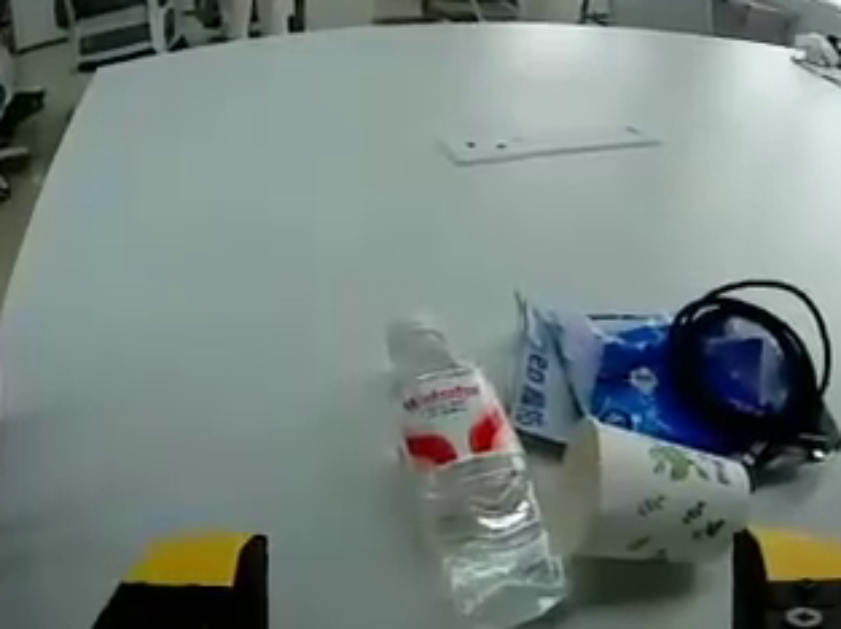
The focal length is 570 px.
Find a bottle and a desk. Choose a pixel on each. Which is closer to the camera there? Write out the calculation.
Bottle: at (466, 493), depth ≈ 23.1 cm
Desk: at (299, 202), depth ≈ 47.8 cm
Depths: 23.1 < 47.8
Closer to the camera: bottle
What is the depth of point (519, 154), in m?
0.60
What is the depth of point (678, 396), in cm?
32.5
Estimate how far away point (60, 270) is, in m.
0.37
